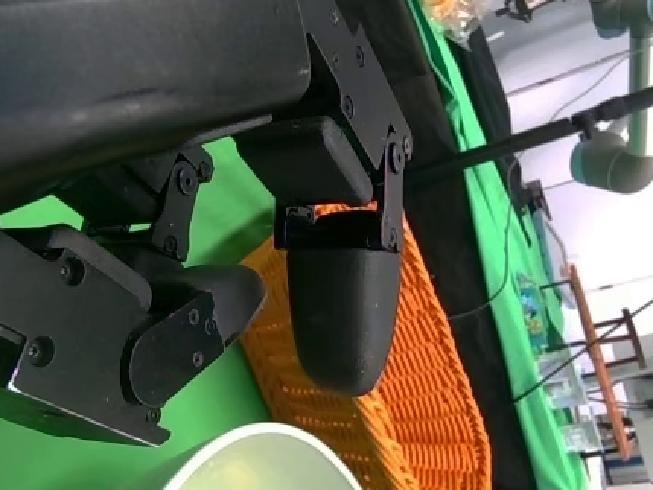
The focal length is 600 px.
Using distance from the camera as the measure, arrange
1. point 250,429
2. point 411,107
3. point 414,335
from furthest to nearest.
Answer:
point 411,107 → point 414,335 → point 250,429

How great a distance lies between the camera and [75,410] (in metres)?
0.09

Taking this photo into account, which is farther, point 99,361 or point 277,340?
point 277,340

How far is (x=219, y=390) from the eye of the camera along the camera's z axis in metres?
0.34

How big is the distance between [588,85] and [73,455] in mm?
1926

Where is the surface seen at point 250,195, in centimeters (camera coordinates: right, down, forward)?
(-5.5, -3.6, 43.6)

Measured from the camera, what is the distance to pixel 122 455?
264 millimetres

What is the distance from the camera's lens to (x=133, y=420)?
9.8 centimetres

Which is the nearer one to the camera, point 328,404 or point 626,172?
point 328,404

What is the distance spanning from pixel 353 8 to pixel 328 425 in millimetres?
605

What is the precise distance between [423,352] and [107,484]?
0.30m

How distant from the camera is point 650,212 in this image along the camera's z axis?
78.57 inches

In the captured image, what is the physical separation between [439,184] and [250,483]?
66.1 centimetres

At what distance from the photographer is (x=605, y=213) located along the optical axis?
2.03 metres

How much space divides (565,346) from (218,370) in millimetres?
784

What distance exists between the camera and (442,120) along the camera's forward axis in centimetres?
82.1

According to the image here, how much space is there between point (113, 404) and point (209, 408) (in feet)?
0.81

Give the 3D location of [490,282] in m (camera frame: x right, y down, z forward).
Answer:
(0.246, 0.056, 0.893)

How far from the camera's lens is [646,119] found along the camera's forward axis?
134.2 cm

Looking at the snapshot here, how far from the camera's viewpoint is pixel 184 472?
164 mm

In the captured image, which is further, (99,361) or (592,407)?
(592,407)

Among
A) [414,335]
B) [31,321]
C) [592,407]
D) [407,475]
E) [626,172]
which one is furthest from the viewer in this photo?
[626,172]

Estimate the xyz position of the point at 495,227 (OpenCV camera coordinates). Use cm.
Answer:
(26.3, -2.7, 93.1)
